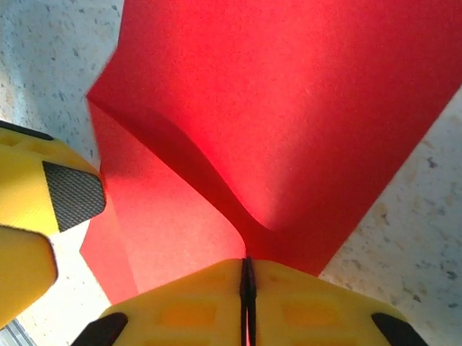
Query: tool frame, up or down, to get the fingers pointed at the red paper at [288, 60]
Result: up
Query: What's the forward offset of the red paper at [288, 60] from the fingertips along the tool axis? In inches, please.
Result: 0.6
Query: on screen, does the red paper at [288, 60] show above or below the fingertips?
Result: Above
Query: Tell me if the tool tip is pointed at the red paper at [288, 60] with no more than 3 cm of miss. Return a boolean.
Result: False
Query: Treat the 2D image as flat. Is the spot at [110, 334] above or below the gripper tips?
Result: Below
